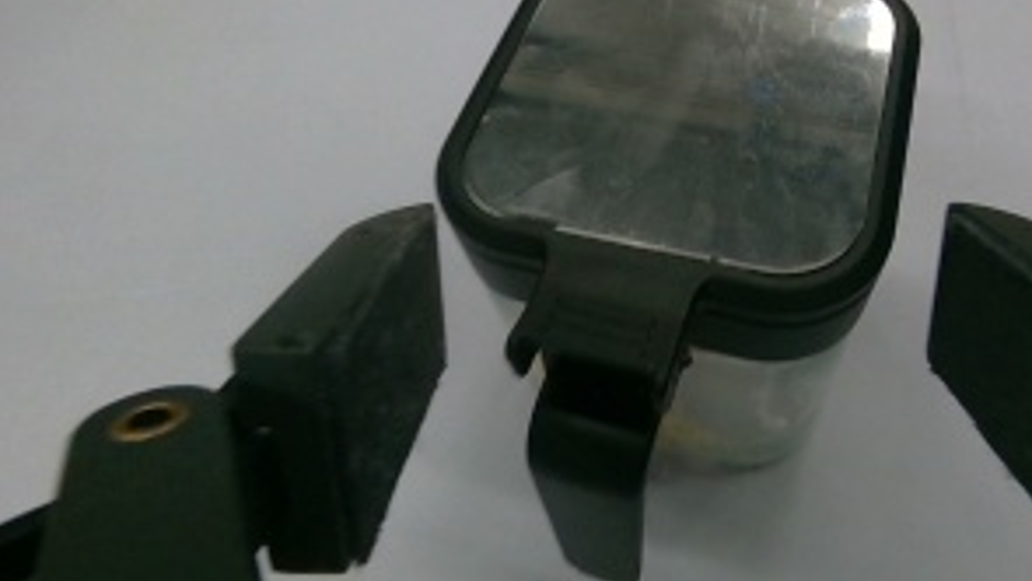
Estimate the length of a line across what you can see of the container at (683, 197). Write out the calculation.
Actual size: about 6.7 cm
Edges: (450, 140), (843, 332)
Size in pixels = sqrt((843 - 450)^2 + (332 - 140)^2) = 437 px
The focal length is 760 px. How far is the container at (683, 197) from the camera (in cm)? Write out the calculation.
Distance from the camera = focal length * actual size / size in pixels = 760 * 6.7 / 437 = 11.7 cm
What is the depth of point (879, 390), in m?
0.183
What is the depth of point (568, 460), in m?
0.100
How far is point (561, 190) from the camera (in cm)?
11.5
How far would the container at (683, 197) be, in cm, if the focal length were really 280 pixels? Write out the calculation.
Distance from the camera = focal length * actual size / size in pixels = 280 * 6.7 / 437 = 4.3 cm
